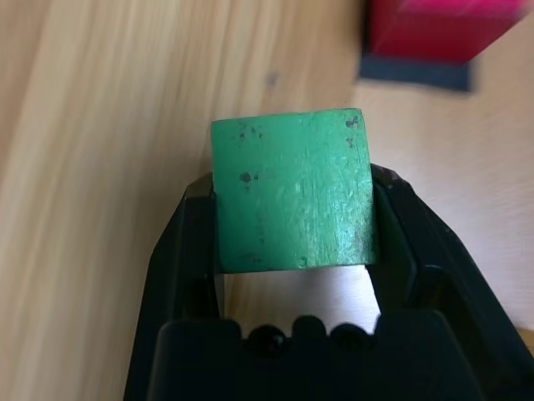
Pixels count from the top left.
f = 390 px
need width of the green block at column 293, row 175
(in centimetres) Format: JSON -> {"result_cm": 4.0}
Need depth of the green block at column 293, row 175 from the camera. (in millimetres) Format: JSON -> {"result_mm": 101}
